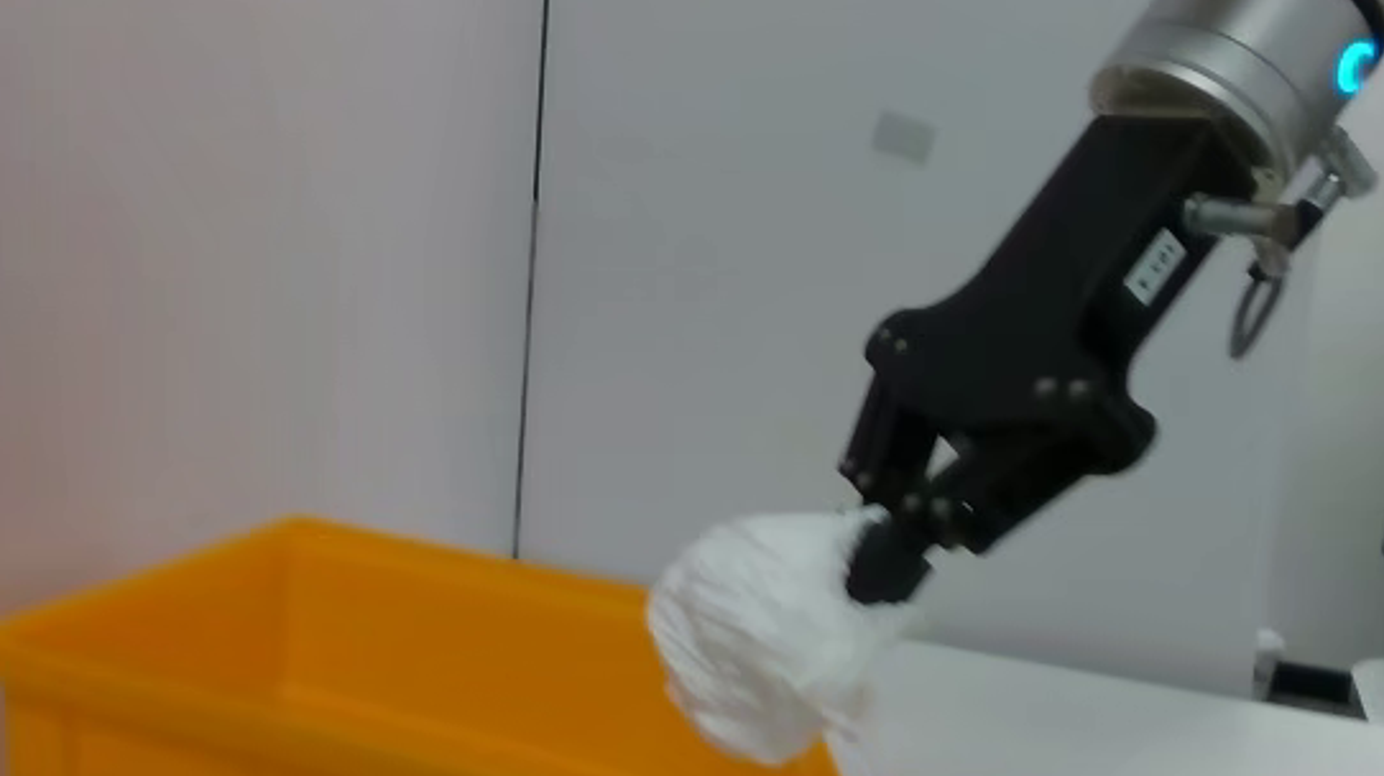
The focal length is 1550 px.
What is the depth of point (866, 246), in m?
0.791
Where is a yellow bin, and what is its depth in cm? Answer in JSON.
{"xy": [210, 705], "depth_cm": 39.1}
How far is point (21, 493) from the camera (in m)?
0.496
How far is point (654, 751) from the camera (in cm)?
49.1
